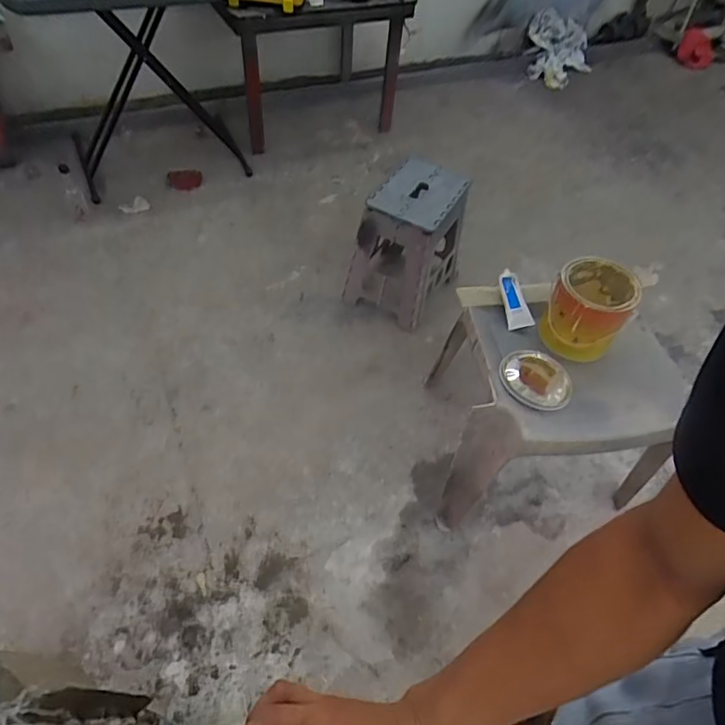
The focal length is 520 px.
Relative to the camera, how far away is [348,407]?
4.943 ft

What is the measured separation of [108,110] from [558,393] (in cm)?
239.2

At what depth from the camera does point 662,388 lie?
1082mm

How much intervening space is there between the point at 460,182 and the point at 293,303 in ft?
2.17

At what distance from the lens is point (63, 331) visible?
1.47 metres

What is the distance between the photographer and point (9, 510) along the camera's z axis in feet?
4.27

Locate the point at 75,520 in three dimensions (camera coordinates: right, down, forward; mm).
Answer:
(-734, 403, 1338)

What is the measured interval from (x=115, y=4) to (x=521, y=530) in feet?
6.97

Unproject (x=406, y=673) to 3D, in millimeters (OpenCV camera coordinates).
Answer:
(94, 666, 1120)

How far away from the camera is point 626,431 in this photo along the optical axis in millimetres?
1051

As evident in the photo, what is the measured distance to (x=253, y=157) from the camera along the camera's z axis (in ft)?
7.51

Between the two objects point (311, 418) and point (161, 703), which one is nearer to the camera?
point (161, 703)

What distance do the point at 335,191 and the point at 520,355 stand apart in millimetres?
1339

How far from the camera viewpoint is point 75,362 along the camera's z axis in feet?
5.02

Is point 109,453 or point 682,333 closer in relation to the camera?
point 109,453

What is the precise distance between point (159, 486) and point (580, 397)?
1068mm

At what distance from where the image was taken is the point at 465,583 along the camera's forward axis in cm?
125.8

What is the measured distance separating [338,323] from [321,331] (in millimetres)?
68

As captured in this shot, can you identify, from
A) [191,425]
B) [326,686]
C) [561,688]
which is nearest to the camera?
[561,688]

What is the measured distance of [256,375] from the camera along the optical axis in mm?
1570

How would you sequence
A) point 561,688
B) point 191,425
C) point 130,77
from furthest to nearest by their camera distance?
point 130,77
point 191,425
point 561,688

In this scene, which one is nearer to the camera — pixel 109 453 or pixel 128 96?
pixel 109 453

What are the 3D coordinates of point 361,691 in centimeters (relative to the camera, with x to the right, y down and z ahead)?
(-0.2, 68.1, 108.2)
